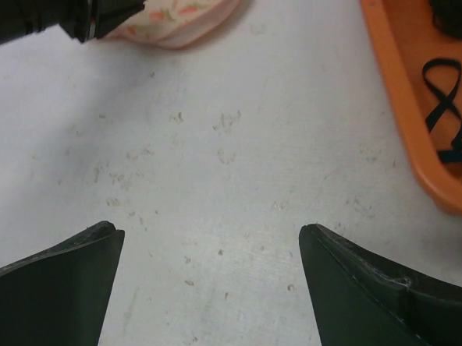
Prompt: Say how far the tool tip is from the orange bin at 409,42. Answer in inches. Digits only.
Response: 14

